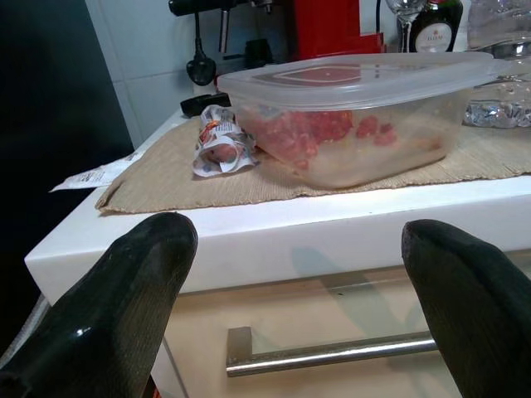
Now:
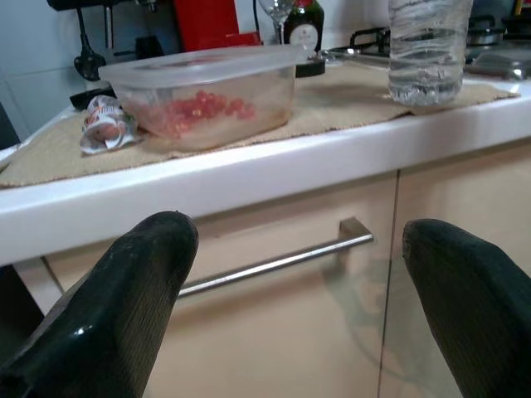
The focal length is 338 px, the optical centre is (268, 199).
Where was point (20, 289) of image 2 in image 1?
hidden
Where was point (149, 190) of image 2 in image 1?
[274, 239]
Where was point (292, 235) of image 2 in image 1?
hidden
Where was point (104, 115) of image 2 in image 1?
[222, 134]
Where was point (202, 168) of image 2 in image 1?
[342, 217]
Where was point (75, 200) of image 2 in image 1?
hidden
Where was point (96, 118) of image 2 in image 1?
[213, 136]
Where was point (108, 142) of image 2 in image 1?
[222, 164]
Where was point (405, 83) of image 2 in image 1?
out of view
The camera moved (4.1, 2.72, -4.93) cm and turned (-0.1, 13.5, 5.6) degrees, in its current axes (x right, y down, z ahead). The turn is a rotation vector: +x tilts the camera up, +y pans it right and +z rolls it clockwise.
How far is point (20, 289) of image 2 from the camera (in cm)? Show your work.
In image 1: hidden, so can't triangulate
Estimated depth ≈ 25.3 cm
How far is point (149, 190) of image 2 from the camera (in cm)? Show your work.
In image 1: (274, 239)
Lens distortion: small
Without the rotation = (274, 239) rotated by (0.1, -13.5, -5.6) degrees = (197, 242)
Shift in y = 242 - 190 = 52 px
Pixels from centre = 242 - 199 = 43 px
Depth = (focal length · move down - pixels from centre · move ahead) / shift = (338 · 2.72 - 43 · (-4.93)) / 52 = (919.36 - (-211.99)) / 52 = 1131.35 / 52 = 21.8 cm
